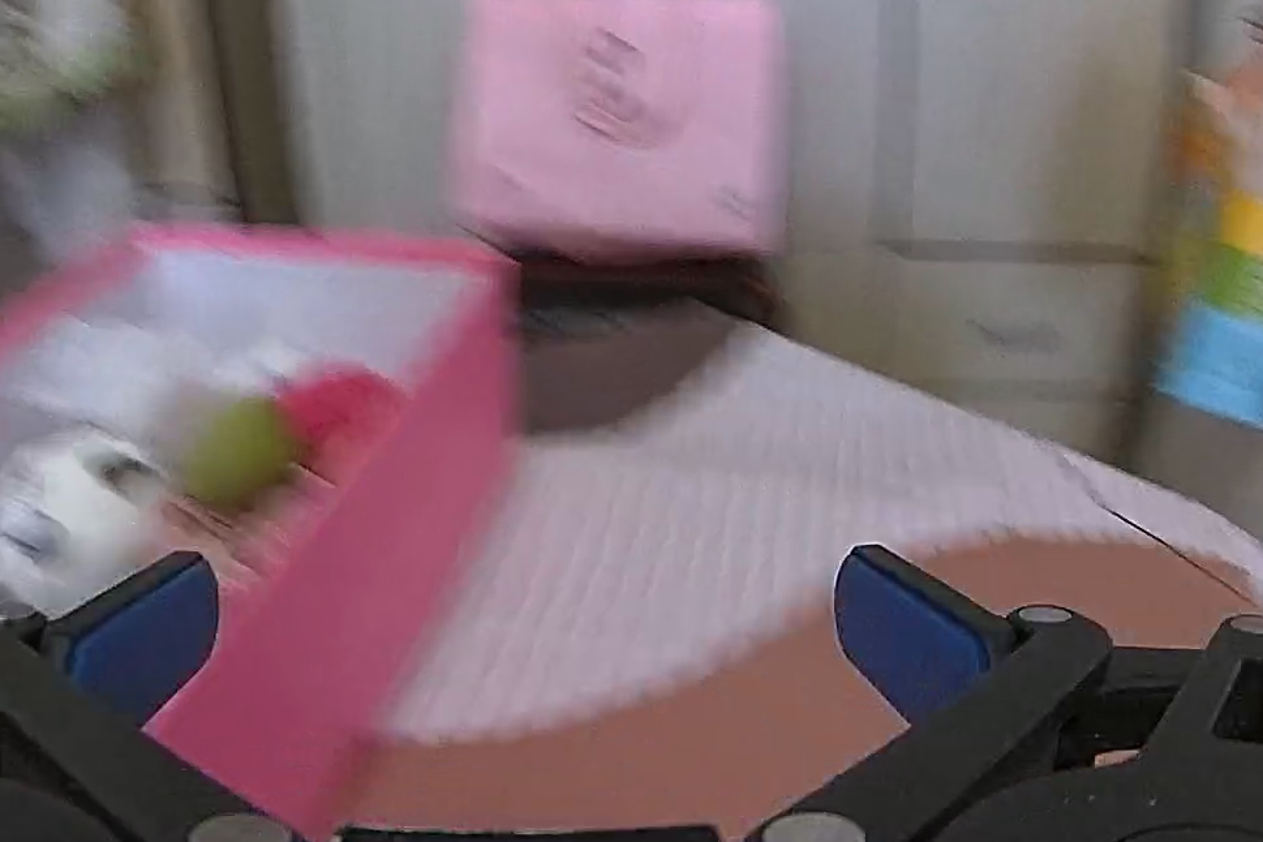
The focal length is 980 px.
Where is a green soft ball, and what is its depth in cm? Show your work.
Position in the image: (246, 451)
Edges: (209, 422), (263, 494)
Span in the image = √((263 - 209)² + (494 - 422)²) = 90 px
Actual span ≈ 3.5 cm
Depth = focal length × actual span / span in the image = 980 × 3.5 / 90 = 38.1 cm
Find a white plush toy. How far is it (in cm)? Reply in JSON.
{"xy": [65, 515], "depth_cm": 34.5}
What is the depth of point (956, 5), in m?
0.930
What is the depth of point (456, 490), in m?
0.396
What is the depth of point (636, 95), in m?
0.935
